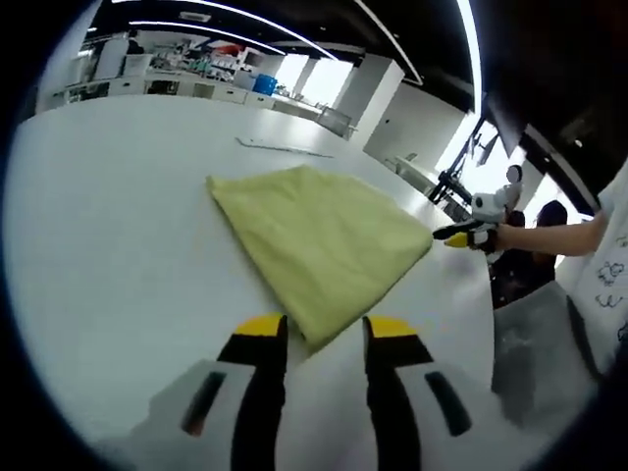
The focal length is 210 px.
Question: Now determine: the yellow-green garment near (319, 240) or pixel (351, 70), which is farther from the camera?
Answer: Pixel (351, 70).

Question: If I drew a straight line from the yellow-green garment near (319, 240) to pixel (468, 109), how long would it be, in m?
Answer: Roughly 5.598 metres.

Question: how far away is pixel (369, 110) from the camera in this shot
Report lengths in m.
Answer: Roughly 3.955 metres.

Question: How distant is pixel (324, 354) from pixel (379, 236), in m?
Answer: Roughly 0.200 metres.

